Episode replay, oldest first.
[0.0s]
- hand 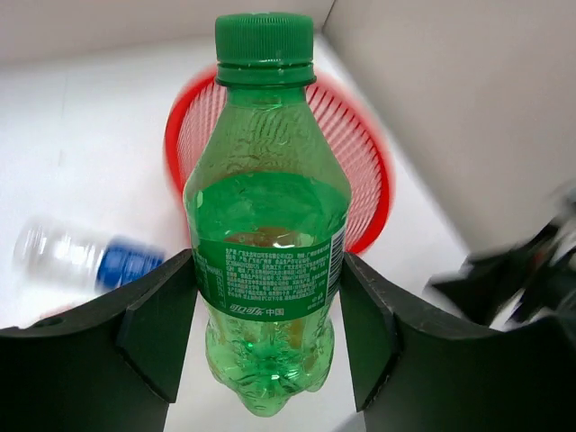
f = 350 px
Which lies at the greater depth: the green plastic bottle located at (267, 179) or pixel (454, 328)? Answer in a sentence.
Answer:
The green plastic bottle located at (267, 179) lies farther out.
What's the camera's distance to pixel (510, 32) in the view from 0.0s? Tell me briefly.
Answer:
55.0 cm or so.
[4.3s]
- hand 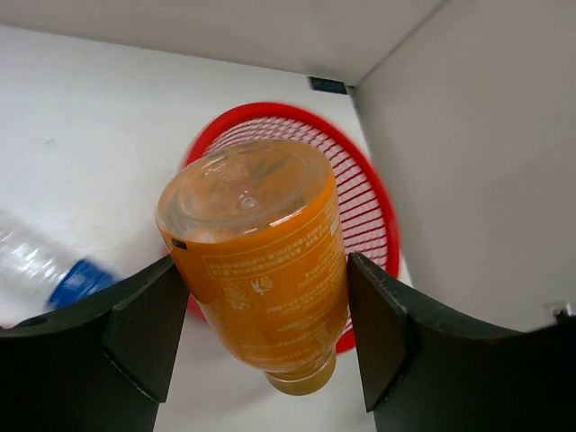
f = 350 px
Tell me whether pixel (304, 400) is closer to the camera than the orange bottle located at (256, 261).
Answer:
No.
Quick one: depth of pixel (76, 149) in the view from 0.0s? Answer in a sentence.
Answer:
I'd estimate 51.1 cm.
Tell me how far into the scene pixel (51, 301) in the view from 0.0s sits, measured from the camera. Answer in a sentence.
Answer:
The depth is 43.3 cm.
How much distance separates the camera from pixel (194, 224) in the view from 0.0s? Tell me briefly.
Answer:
11.6 cm.
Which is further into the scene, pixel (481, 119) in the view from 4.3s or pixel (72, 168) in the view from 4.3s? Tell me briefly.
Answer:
Farther: pixel (481, 119) in the view from 4.3s
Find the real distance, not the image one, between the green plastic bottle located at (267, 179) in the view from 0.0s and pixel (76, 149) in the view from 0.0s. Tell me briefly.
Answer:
Looks like 51.0 cm.
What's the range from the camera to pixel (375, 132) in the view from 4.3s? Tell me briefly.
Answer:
Estimated at 83.4 cm.
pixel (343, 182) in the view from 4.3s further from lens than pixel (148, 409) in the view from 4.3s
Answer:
Yes.
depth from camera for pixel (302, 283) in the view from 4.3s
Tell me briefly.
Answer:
Depth: 10.9 cm.
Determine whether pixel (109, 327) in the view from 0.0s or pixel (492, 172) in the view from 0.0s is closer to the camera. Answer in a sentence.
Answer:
It's pixel (109, 327) in the view from 0.0s.
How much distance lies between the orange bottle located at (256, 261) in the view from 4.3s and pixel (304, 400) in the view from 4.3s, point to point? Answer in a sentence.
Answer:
It's about 49.6 cm.
